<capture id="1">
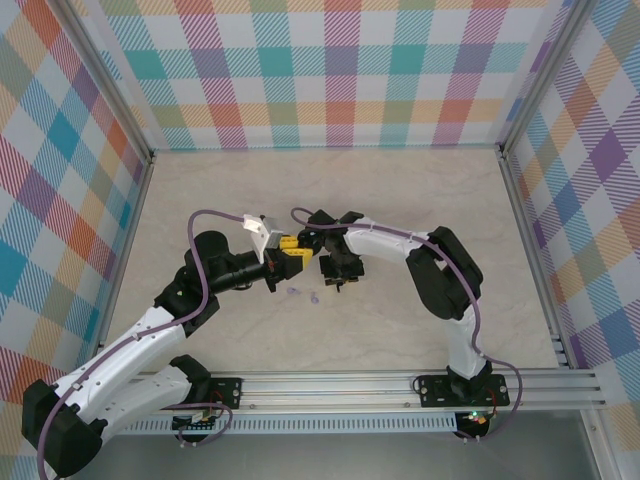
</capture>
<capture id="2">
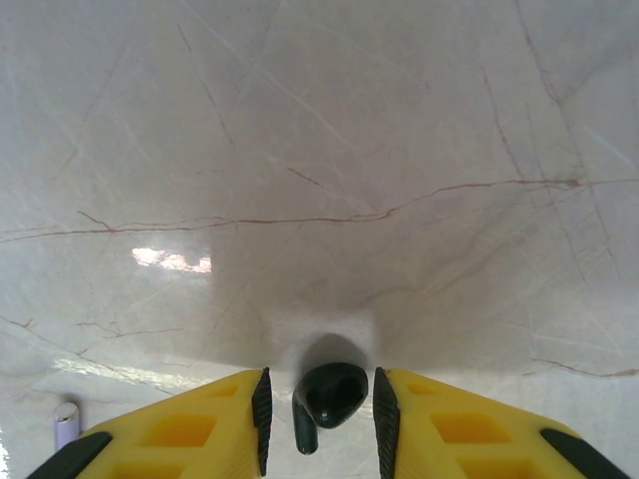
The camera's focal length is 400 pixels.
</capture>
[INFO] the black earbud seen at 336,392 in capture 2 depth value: 3.6 inches
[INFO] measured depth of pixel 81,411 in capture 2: 4.3 inches
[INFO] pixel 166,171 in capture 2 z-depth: 3.1 inches
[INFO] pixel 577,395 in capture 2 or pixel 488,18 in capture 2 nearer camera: pixel 488,18 in capture 2
